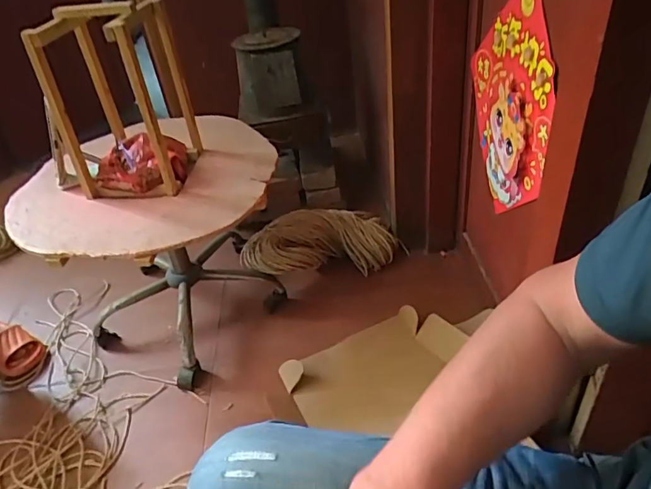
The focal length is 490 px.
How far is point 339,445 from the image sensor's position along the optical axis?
427 mm

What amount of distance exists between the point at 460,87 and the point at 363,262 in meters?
0.49

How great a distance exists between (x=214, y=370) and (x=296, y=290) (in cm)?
29.1

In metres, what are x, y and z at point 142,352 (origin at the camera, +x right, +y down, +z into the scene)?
(-0.437, 0.256, 1.158)

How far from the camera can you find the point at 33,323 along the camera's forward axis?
1.27 metres

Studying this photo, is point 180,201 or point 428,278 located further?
point 428,278

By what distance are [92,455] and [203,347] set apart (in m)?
0.31

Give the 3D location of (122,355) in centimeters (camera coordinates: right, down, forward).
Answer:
(-48.0, 26.2, 115.0)

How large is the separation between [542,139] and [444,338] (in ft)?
1.53

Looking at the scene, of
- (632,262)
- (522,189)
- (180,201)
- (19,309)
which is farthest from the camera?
(19,309)

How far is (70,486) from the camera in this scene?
2.957 ft

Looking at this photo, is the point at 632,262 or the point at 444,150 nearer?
the point at 632,262

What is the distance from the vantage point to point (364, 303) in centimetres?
121.9

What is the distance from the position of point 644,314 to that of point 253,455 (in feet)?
1.04

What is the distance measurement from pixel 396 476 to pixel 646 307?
202mm

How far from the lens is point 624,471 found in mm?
408

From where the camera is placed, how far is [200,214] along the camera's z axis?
89.1 cm

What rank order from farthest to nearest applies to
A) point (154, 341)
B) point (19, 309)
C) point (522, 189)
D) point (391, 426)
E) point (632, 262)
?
point (19, 309)
point (154, 341)
point (391, 426)
point (522, 189)
point (632, 262)

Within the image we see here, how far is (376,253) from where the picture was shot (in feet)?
4.11

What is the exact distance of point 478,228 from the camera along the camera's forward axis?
1165mm

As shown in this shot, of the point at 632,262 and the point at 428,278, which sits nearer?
the point at 632,262

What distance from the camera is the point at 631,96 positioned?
0.50 meters

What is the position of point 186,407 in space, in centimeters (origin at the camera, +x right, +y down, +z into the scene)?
(-29.3, 34.2, 102.2)
